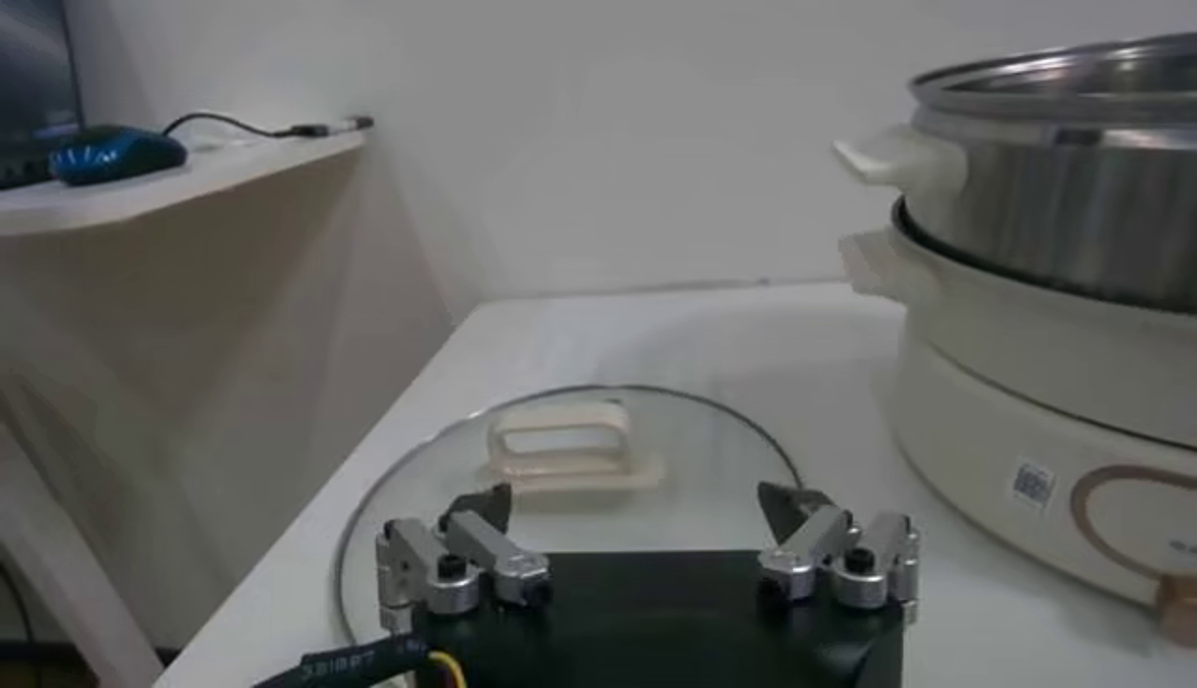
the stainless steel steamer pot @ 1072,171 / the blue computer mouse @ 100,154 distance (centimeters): 59.2
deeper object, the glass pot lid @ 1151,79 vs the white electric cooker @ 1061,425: glass pot lid
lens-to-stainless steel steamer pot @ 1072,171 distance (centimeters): 22.5
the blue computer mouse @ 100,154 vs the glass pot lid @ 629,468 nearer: glass pot lid
